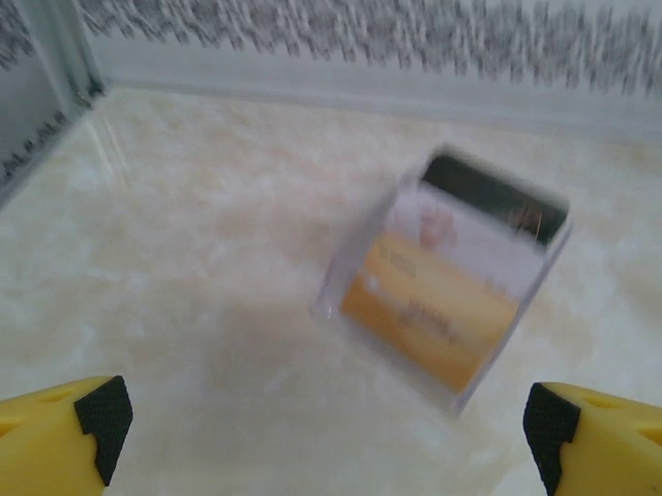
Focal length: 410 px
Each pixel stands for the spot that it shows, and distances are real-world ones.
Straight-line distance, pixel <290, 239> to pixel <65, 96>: 33 cm.
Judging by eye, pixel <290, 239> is 31 cm from the camera.
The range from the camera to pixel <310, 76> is 45 cm.
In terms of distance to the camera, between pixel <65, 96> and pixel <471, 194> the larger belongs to pixel <65, 96>.
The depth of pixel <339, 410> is 23 cm.
